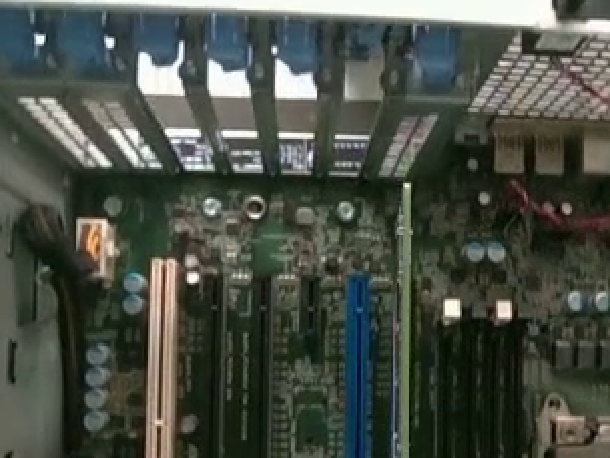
**Question:** Quick one: depth of pixel (265, 408)?
**Answer:** 32.6 cm

**Question:** I'd like to know which is nearer the camera: pixel (328, 384) or pixel (27, 452).
**Answer:** pixel (27, 452)

**Question:** distance from camera to pixel (572, 408)?
**Answer:** 33.3 cm

**Question:** What is the distance between the camera and pixel (287, 141)?
**Answer:** 30.1 cm

**Question:** Would you say pixel (91, 236) lies more than 50 cm from where the camera is? (yes/no)
**Answer:** no

